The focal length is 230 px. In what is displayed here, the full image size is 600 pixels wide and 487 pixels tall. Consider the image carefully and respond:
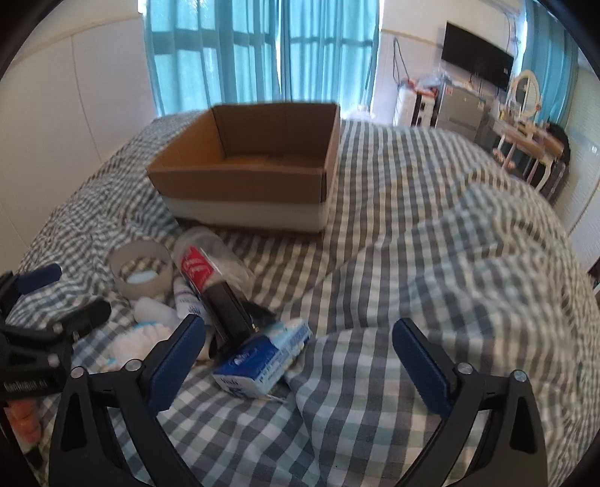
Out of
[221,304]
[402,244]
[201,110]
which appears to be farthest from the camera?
[201,110]

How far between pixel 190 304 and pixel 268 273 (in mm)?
96

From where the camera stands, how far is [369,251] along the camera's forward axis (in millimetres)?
252

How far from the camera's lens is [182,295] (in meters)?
0.203

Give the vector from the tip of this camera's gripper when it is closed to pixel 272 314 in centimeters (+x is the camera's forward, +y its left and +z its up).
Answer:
(5.5, 2.4, -1.6)

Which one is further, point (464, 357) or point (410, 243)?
point (410, 243)

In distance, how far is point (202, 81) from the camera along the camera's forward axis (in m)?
0.933

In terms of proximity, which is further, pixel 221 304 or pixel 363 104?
pixel 363 104

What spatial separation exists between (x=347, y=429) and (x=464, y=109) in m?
2.084

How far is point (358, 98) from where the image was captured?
6.128ft

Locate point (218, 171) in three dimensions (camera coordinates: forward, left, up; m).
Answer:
(0.207, 0.079, 0.078)

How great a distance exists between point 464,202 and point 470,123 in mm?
1841

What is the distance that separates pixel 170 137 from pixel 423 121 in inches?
69.27

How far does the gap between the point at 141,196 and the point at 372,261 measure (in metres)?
0.391

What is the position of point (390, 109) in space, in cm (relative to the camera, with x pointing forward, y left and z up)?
(176.9, -85.3, 134.1)

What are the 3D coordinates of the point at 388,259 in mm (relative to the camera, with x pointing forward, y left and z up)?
(235, -94, -8)

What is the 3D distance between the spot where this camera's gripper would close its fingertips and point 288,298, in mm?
112

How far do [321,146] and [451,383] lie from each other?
371mm

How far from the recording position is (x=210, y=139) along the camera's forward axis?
0.338 meters

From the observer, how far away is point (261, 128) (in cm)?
34.3

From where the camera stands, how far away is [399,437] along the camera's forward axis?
83 millimetres

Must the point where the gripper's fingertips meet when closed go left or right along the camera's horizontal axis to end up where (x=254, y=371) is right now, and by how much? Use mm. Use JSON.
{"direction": "left", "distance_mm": 30}

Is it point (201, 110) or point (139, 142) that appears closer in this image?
point (139, 142)

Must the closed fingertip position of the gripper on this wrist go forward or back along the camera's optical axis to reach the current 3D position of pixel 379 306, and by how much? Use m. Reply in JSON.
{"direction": "forward", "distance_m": 0.055}

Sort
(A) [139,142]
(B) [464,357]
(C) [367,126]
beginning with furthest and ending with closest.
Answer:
(A) [139,142]
(C) [367,126]
(B) [464,357]

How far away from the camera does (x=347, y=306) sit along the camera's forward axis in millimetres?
205

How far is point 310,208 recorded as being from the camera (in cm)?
23.4
